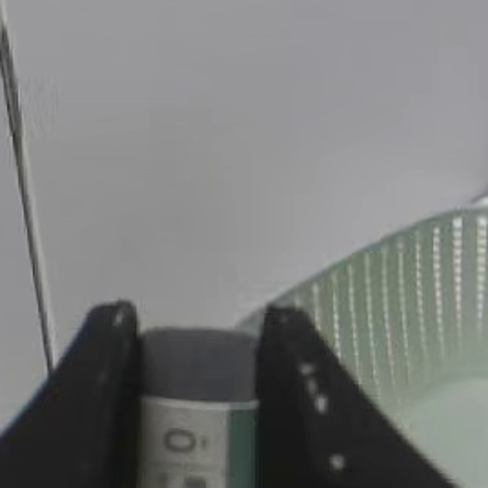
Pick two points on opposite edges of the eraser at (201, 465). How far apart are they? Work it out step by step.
Physical size ~ 1.3 cm
Endpoints: (141, 465), (252, 465)
Size in the image = 252 - 141 = 111 px
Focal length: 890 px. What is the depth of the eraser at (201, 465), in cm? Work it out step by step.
Depth = focal length * physical size / size in the image = 890 * 1.3 / 111 = 10.4 cm
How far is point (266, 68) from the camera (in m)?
0.45
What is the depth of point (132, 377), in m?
0.10
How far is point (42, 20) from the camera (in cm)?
34.8
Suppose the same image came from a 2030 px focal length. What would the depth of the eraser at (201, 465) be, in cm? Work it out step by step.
Depth = focal length * physical size / size in the image = 2030 * 1.3 / 111 = 23.8 cm
